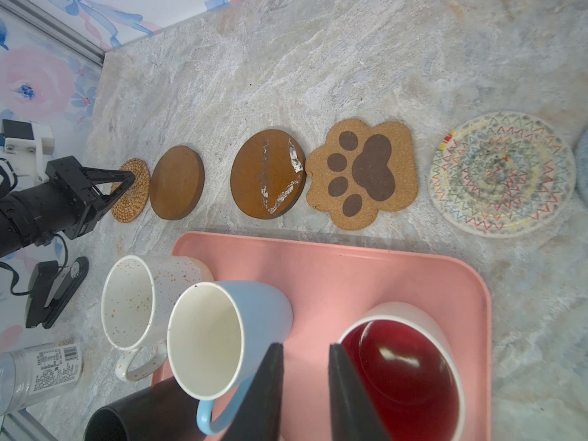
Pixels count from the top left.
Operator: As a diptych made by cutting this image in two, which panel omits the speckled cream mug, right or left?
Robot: Right.
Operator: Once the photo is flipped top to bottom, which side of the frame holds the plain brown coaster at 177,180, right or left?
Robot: Left.
